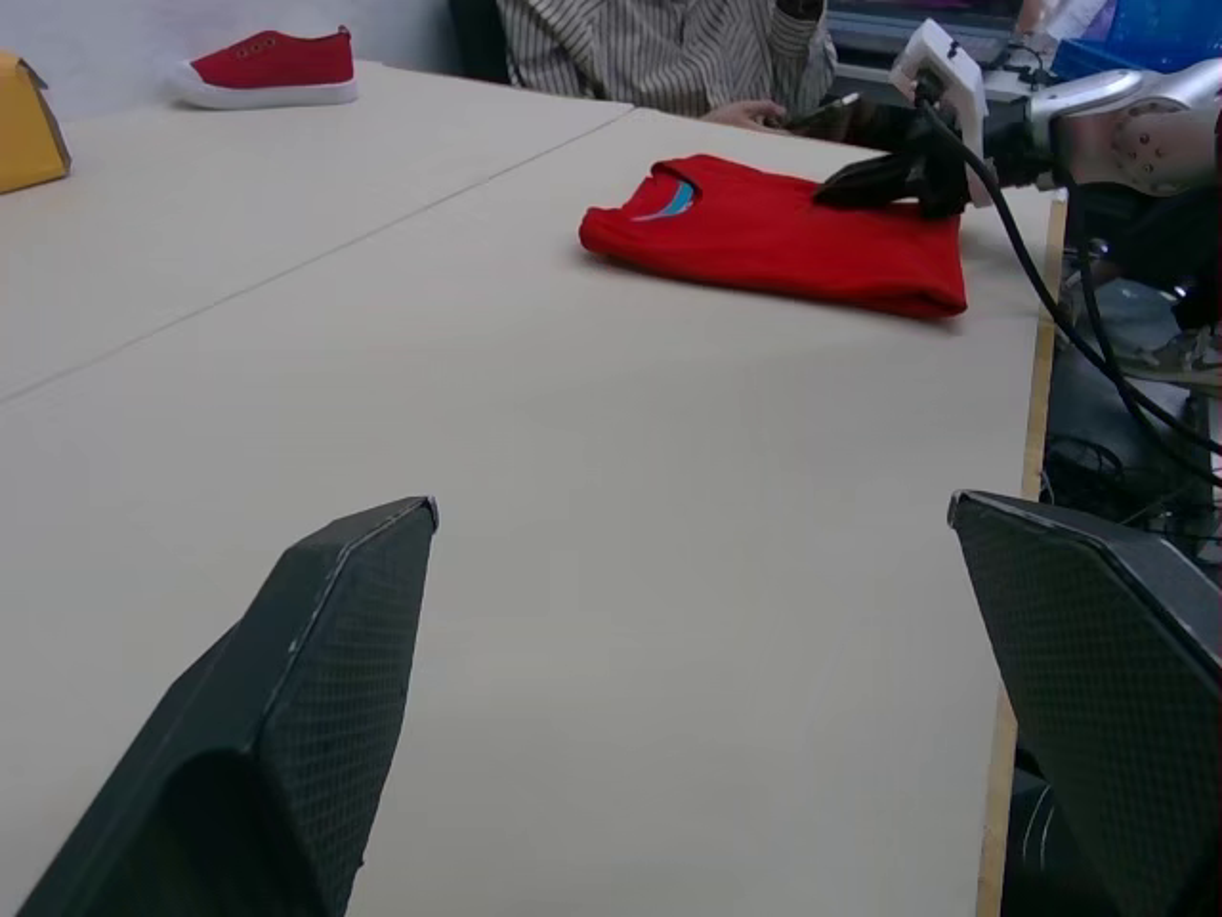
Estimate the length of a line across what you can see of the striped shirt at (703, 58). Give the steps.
Real size ≈ 46.9 cm
Edges: (508, 58), (835, 58)
Apparent size = 835 − 508 = 327 px
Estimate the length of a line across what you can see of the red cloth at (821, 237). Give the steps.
Real size ≈ 20.9 cm
Edges: (625, 205), (958, 261)
Apparent size = √((958 − 625)² + (261 − 205)²) = 338 px
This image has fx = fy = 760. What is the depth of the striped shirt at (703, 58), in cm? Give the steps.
Depth = focal length × real size ÷ apparent size = 760 × 46.9 ÷ 327 = 109.0 cm
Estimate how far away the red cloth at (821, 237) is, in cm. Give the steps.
Depth = focal length × real size ÷ apparent size = 760 × 20.9 ÷ 338 = 47.0 cm
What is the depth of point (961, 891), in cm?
16.6
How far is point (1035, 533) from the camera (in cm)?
8.2
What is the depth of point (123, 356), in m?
0.34
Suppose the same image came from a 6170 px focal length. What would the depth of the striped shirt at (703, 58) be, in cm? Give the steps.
Depth = focal length × real size ÷ apparent size = 6170 × 46.9 ÷ 327 = 884.9 cm
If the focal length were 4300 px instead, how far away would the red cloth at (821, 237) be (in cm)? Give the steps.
Depth = focal length × real size ÷ apparent size = 4300 × 20.9 ÷ 338 = 265.9 cm
